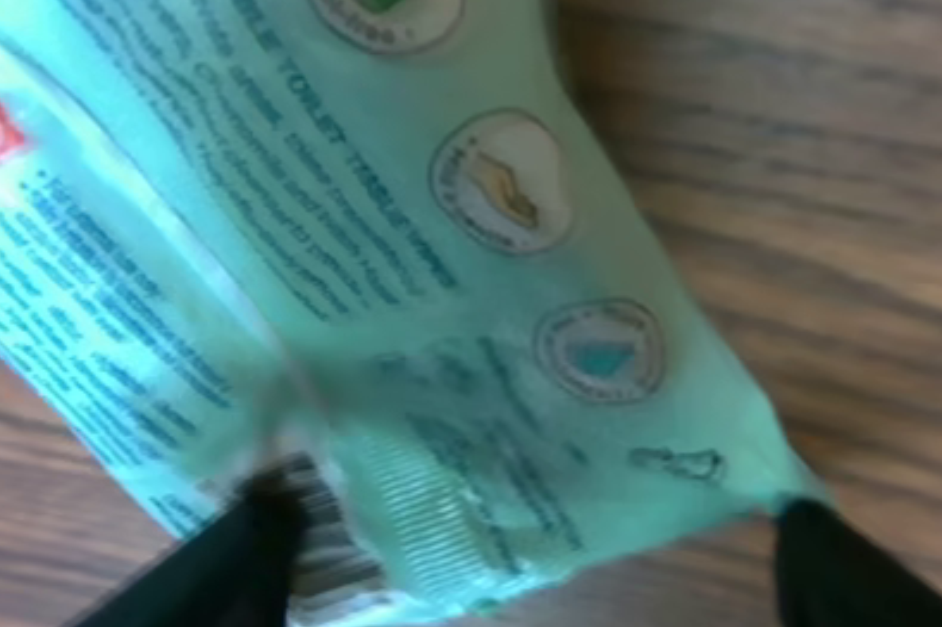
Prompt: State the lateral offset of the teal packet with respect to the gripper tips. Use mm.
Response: left by 33 millimetres

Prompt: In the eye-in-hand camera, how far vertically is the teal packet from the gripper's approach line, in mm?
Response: up by 52 millimetres

